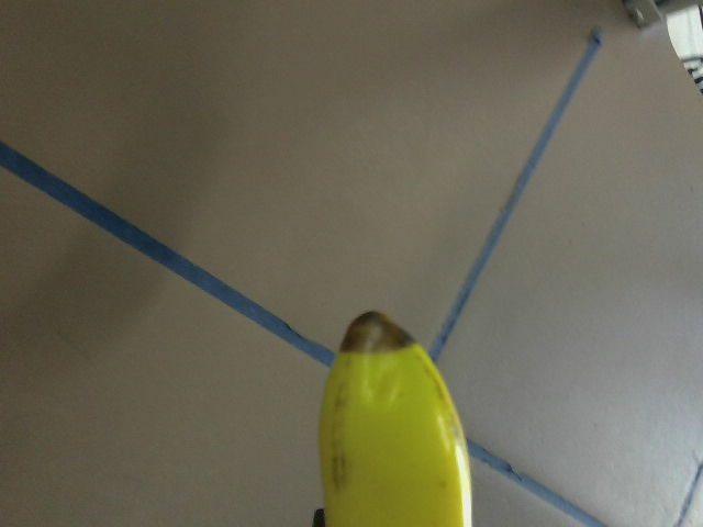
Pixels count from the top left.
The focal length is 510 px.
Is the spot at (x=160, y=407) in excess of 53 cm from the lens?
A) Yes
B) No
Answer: B
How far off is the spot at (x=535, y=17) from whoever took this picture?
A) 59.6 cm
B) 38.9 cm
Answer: B
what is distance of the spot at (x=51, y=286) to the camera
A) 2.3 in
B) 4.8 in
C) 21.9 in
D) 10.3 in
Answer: D
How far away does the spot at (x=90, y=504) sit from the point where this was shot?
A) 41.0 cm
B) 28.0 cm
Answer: B
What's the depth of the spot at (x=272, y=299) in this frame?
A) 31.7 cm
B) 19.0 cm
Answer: A
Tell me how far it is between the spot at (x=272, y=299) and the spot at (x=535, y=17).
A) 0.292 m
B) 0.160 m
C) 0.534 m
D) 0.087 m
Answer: A
